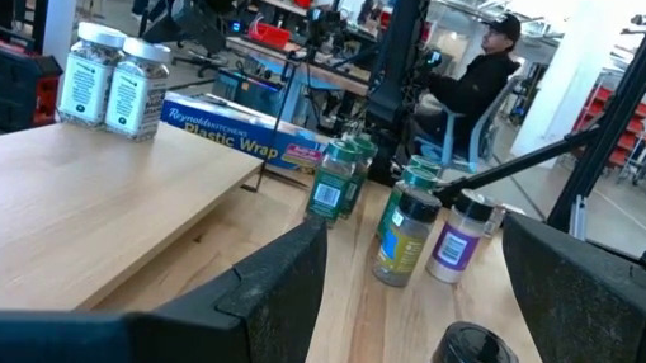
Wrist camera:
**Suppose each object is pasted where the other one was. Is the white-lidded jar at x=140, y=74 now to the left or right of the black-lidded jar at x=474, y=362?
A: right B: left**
A

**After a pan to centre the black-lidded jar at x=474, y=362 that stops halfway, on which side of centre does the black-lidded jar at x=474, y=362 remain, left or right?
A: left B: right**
B

